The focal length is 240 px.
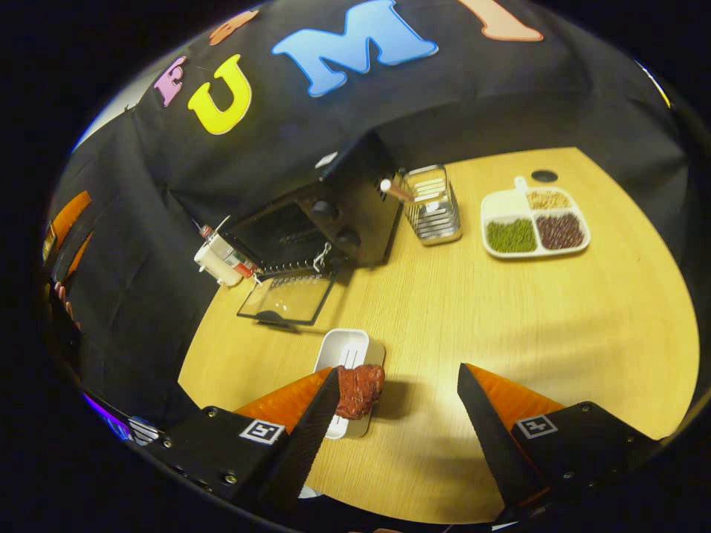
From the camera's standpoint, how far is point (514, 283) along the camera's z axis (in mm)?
251

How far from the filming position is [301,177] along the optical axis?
350mm

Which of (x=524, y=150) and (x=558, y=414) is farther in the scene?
(x=524, y=150)

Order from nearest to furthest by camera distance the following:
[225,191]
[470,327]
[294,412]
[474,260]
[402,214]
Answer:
[294,412], [470,327], [474,260], [402,214], [225,191]

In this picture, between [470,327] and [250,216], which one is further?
[250,216]

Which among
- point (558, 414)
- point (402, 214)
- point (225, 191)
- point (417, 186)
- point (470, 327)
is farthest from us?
point (225, 191)

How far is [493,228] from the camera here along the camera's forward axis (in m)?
0.311

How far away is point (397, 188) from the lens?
276 millimetres

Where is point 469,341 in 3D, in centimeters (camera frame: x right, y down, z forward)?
(13.0, 10.0, 24.0)

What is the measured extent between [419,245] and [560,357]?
298mm

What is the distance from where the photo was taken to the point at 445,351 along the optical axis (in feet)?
0.821

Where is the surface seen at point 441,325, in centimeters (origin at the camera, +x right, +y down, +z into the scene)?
(10.7, 8.5, 27.7)

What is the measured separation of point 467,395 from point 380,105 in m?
0.623

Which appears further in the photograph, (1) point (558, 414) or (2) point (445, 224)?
(2) point (445, 224)

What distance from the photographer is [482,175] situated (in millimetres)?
422

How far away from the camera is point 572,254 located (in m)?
0.216

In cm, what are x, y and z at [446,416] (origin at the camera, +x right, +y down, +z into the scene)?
(9.1, 18.4, 19.3)

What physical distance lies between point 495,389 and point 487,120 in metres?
0.580

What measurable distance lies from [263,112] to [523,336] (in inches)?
32.27

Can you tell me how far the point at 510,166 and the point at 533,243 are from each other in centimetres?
27.0

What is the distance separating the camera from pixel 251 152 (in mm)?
624

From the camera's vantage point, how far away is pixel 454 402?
0.201 meters

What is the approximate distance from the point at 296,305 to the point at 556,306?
43.0cm
